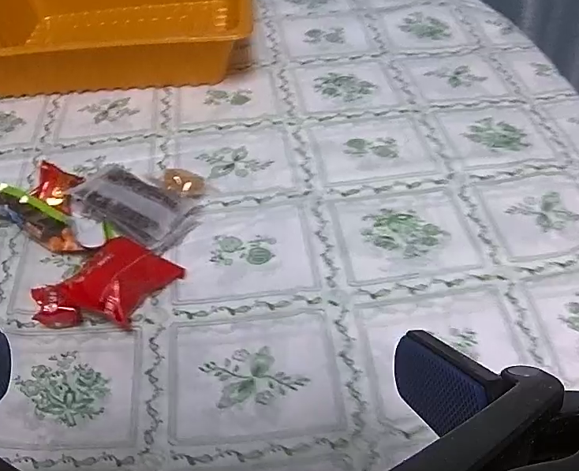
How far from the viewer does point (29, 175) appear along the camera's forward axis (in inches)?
16.28

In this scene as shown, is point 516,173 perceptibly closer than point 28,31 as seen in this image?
Yes

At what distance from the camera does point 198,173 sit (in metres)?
0.410

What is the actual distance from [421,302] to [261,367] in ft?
0.319

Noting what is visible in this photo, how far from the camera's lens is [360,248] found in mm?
358

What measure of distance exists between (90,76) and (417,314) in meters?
0.336

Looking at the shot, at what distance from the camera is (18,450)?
0.261m

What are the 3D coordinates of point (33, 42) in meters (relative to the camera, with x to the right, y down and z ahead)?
(-0.269, -0.205, 0.562)

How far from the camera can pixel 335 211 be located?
0.381m

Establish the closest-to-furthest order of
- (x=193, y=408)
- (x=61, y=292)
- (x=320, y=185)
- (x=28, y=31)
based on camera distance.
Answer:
(x=193, y=408) < (x=61, y=292) < (x=320, y=185) < (x=28, y=31)

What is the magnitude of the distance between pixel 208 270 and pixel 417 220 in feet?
0.447

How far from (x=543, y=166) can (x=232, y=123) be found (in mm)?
241

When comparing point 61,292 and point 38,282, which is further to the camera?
point 38,282

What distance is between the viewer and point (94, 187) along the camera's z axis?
0.372m

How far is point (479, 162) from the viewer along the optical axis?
1.356 feet

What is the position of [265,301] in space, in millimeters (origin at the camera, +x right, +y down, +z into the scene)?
(-13, 37, 332)

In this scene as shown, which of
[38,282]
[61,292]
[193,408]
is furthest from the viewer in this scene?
[38,282]

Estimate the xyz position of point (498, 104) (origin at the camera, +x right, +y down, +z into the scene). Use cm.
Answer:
(17.7, -10.5, 46.4)

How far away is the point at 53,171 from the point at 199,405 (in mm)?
206

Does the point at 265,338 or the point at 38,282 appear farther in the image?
the point at 38,282

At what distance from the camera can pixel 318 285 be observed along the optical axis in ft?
1.112

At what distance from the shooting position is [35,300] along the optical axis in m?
0.331

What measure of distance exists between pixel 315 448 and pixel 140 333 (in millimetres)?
117
